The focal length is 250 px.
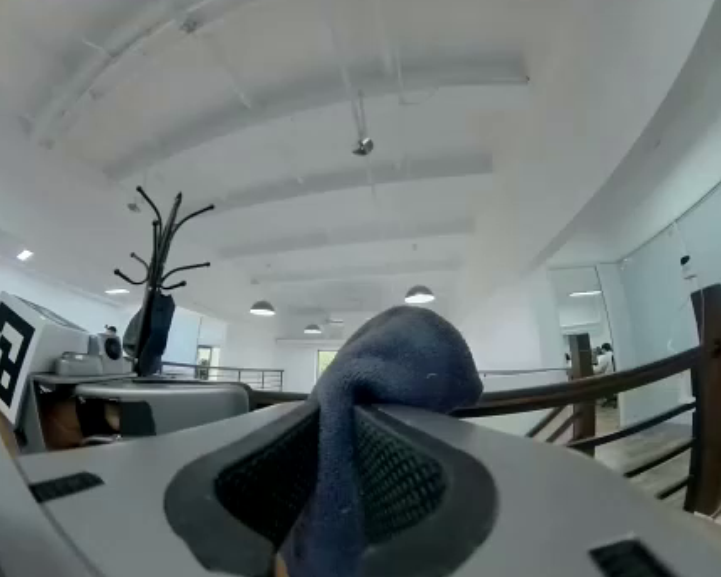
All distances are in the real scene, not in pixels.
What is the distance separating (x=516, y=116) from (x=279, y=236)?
4.83 metres

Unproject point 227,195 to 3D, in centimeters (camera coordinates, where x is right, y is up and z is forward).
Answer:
(-241.2, 169.0, 411.7)

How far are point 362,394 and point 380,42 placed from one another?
3244 millimetres

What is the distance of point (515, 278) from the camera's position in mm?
3937

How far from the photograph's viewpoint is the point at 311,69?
7.485 ft

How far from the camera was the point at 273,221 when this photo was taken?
488.5cm

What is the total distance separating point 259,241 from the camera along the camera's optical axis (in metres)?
5.45

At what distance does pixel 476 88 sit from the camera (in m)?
2.48

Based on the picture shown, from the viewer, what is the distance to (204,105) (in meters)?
2.43

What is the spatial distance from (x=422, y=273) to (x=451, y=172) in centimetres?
334.2

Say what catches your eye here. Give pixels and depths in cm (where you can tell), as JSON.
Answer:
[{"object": "coat stand", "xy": [153, 271], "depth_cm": 84.3}, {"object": "blue-grey cloth", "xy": [384, 381]}, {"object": "dark railing", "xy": [632, 381]}]

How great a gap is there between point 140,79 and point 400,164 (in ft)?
12.54

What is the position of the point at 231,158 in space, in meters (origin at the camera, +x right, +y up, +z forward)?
(-1.980, 2.007, 3.370)

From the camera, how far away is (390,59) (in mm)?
2216

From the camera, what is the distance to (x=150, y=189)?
11.503ft

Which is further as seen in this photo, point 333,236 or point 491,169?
point 333,236

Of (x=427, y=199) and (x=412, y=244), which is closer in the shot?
(x=427, y=199)

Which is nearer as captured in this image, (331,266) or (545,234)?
(545,234)
